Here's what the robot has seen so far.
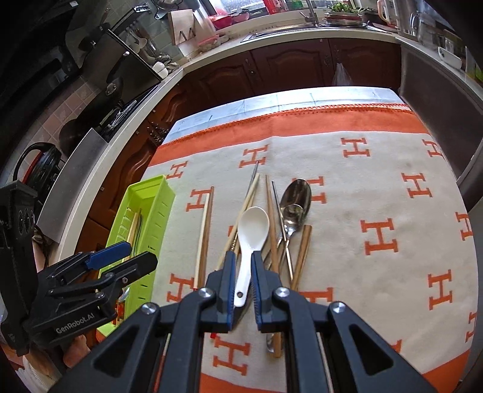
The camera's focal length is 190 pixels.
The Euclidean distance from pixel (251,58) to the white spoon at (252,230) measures 82 cm.
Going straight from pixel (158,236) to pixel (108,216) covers 30 cm.
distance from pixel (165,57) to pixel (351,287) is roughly 127 cm
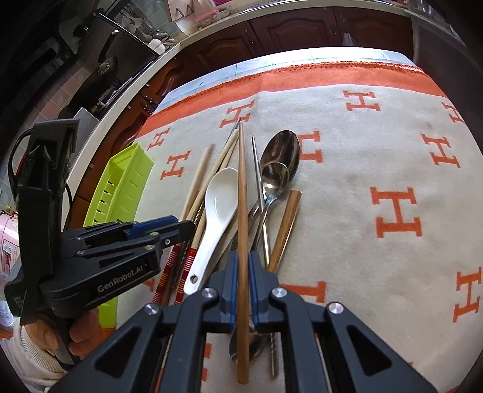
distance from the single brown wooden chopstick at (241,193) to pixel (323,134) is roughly 11 cm
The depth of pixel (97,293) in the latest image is 7 cm.
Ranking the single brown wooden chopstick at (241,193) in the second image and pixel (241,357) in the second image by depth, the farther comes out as the single brown wooden chopstick at (241,193) in the second image.
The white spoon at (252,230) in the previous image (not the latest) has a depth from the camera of 23 cm.
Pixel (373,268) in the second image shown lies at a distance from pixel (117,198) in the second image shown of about 30 cm.
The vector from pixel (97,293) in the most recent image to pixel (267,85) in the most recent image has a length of 32 cm.
